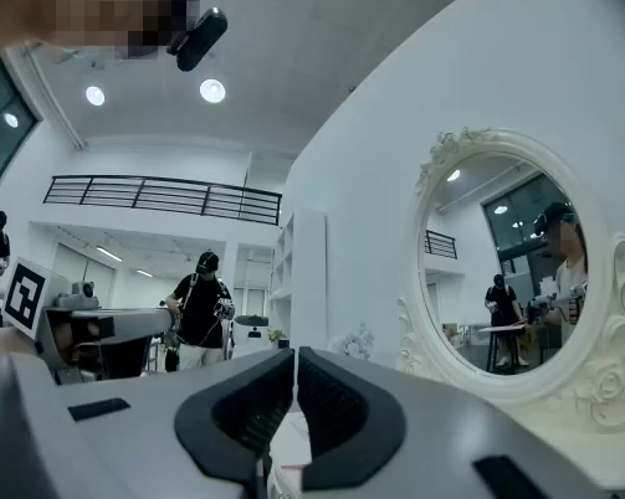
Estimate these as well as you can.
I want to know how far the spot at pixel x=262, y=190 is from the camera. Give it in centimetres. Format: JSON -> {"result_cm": 411.5}
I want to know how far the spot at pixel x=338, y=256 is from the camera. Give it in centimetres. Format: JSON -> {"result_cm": 115.7}
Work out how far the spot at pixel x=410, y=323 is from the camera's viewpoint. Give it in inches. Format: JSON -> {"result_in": 21.2}
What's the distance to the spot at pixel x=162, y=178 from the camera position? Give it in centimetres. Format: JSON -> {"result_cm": 318.2}
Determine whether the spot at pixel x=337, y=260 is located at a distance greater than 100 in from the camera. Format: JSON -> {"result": false}
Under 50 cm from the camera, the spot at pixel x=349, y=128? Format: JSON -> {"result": false}
